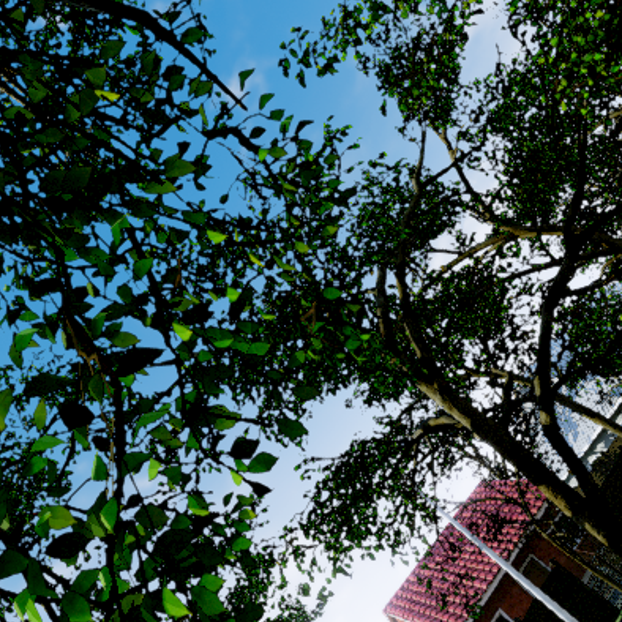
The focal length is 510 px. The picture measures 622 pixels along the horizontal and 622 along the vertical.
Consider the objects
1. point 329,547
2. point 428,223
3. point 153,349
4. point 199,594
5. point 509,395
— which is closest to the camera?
point 153,349

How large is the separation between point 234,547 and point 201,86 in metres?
3.11

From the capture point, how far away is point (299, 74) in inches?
234

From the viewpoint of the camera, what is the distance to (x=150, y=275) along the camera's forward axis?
7.90ft

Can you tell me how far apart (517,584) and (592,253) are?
18054mm

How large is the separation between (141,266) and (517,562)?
103 feet

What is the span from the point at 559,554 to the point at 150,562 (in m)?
32.0

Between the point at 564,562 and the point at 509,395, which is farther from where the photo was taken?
the point at 564,562

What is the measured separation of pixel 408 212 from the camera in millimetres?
12707

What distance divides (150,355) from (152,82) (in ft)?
5.61

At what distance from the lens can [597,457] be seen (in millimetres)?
40715

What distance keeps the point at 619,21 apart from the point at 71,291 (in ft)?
25.7

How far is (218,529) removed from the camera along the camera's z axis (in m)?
3.58

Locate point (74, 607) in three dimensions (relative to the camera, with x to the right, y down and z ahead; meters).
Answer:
(-0.78, 0.95, 1.67)

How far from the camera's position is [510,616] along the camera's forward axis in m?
27.2

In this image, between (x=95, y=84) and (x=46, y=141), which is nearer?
(x=95, y=84)

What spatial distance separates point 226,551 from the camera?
129 inches

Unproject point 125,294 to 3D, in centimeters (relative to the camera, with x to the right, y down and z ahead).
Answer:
(-75, -7, 194)

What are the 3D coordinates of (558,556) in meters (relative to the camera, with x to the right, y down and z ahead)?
(12.24, 12.18, 29.07)

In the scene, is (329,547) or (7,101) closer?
(7,101)

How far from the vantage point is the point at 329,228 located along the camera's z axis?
162 inches

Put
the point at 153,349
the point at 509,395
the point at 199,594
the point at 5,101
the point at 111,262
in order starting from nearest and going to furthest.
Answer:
1. the point at 153,349
2. the point at 199,594
3. the point at 111,262
4. the point at 5,101
5. the point at 509,395

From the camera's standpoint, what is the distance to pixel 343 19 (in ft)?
19.6
